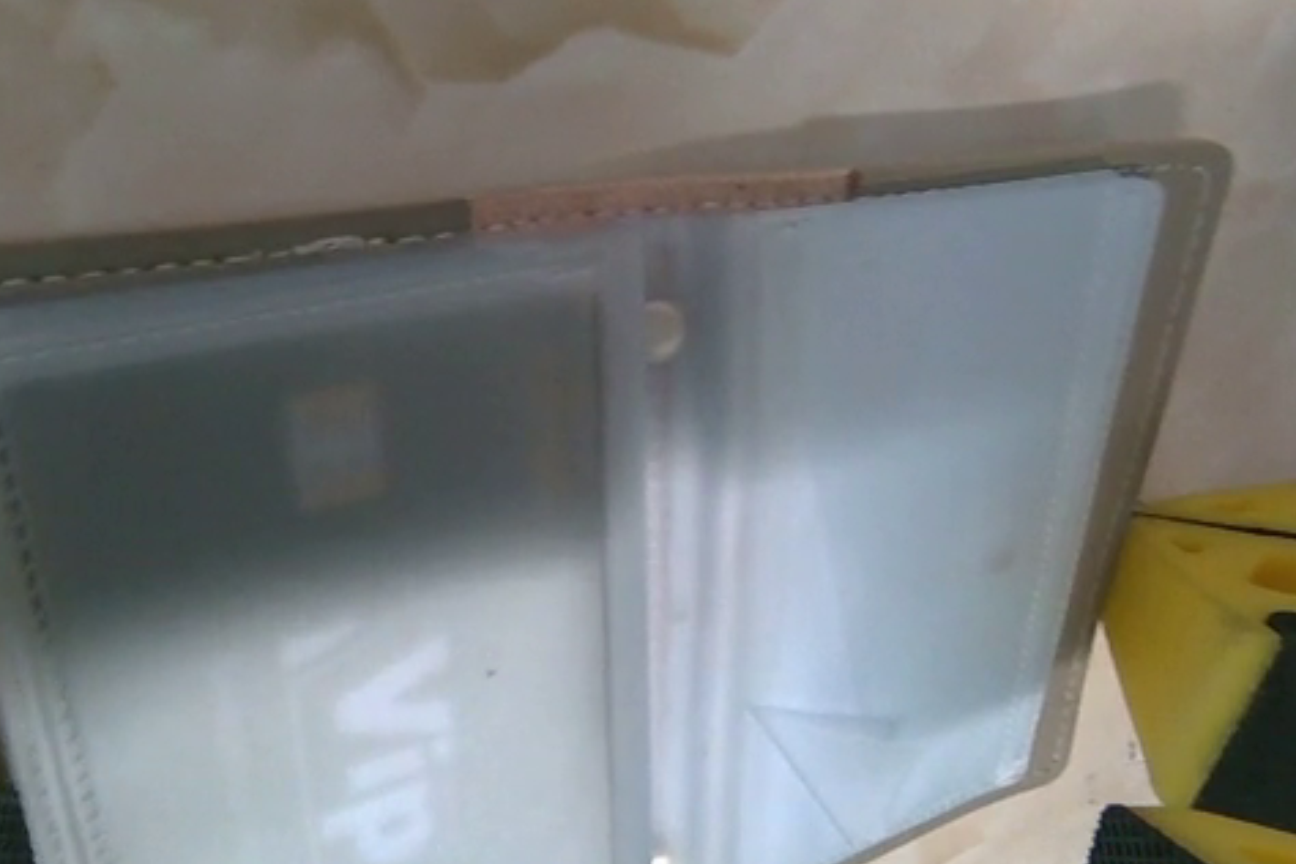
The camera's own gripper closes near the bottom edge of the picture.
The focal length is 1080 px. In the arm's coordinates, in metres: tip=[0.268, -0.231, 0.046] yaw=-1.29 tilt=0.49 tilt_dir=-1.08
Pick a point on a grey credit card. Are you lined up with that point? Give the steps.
Grey credit card: at (326, 701)
Spot straight below the gripper: (454, 714)
Error right in the picture ≈ -0.013 m
Error up in the picture ≈ 0.005 m
Picture right, in the arm's axes = (cos(yaw), sin(yaw)) = (cos(-1.29), sin(-1.29)) = (0.277, -0.961)
Picture up, in the arm's axes = (-sin(yaw), cos(yaw)) = (0.961, 0.277)
Move = error right × picture right + error up × picture up = -0.013 × (0.277, -0.961) + 0.005 × (0.961, 0.277) = (0.001, 0.014) m
Target = tip + move = (0.268, -0.231) + (0.001, 0.014) = (0.269, -0.217) m
Distance to move = √(0.001² + 0.014²) = 0.014 m
Lined up (within 0.02 m)? 0.014 < 0.02, so yes
